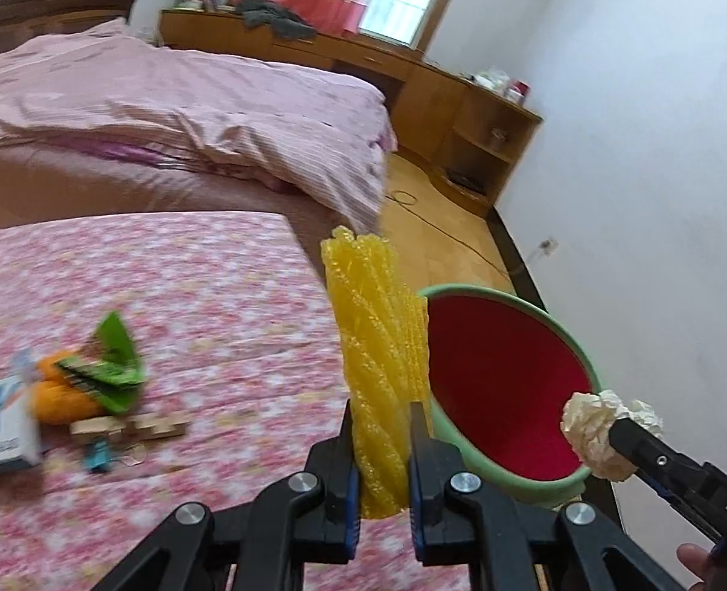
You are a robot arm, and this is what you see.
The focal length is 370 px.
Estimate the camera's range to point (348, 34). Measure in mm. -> 2580
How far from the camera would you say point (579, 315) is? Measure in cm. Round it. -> 125
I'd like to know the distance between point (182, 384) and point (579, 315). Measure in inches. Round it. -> 55
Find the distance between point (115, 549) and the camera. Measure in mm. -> 128
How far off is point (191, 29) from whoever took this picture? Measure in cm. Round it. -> 229
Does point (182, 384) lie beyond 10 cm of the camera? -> Yes.
